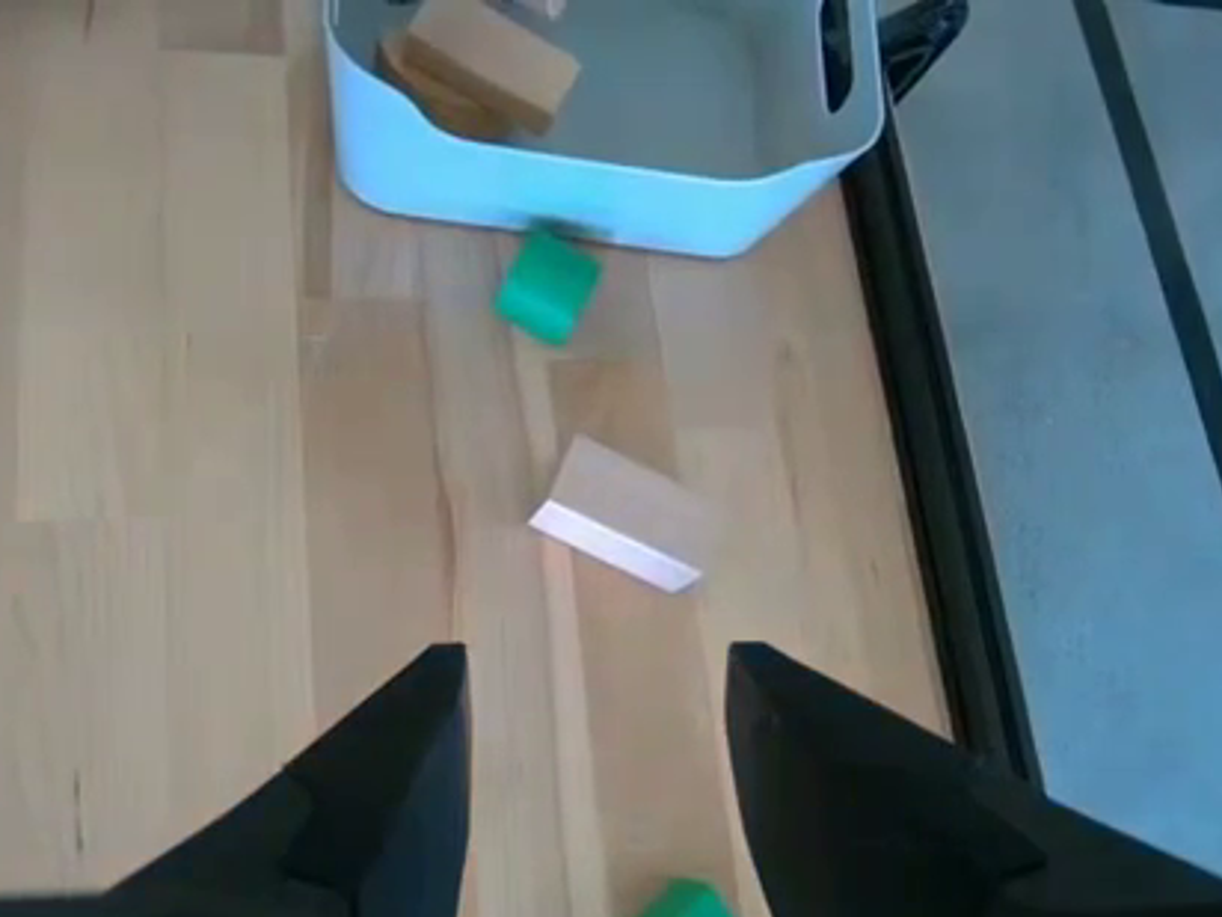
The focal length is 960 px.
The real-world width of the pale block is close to 3.8 cm.
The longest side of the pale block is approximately 6.2 cm.
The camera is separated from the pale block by 33.3 cm.
